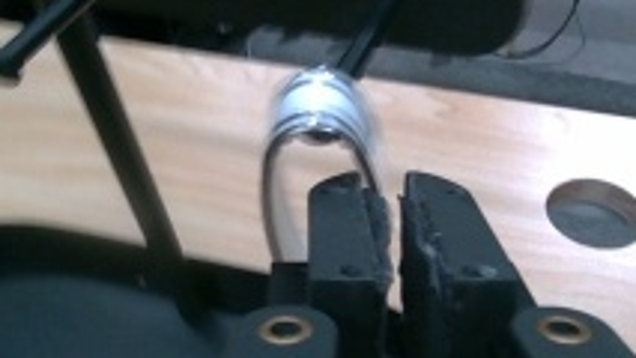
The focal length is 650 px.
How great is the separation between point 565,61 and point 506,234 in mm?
1406

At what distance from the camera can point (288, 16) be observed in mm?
142

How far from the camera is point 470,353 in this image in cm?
7.7

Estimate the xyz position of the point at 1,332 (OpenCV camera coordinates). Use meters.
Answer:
(-0.147, 0.072, 0.303)

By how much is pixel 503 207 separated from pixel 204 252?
0.157 meters

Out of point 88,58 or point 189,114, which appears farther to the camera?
point 189,114

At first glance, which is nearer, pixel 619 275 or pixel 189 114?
pixel 619 275

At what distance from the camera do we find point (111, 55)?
0.482 metres

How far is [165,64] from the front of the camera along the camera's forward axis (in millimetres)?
468

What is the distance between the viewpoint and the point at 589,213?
13.23 inches

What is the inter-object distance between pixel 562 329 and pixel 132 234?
307mm

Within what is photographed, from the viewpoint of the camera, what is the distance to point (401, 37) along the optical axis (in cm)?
13.4

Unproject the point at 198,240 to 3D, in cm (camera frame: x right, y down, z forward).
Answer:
(-6.3, 3.2, 34.3)

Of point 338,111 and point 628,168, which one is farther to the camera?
point 628,168

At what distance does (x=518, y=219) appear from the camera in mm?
332

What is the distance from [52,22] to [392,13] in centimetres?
7.1

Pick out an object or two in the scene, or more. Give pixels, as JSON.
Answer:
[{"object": "silvery metal ring", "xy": [320, 126]}]

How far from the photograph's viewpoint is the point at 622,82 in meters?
1.522
